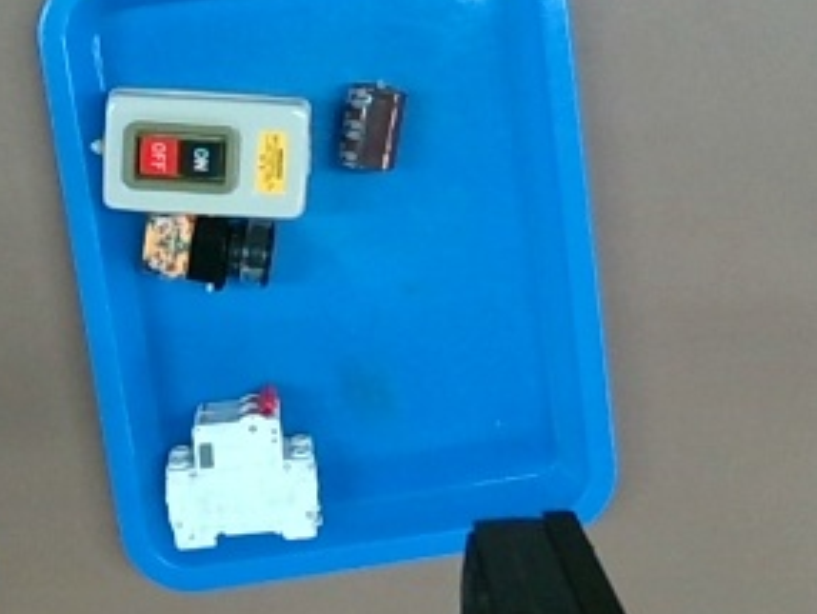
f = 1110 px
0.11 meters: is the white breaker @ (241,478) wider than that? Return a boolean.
False
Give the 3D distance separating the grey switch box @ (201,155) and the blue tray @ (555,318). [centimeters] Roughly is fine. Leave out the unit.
21
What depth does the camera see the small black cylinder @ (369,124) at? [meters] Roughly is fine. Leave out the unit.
0.55
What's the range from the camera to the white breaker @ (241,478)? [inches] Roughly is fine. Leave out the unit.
22
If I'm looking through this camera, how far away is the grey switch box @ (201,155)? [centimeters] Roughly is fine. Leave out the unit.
53
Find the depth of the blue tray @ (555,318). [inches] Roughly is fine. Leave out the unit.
23
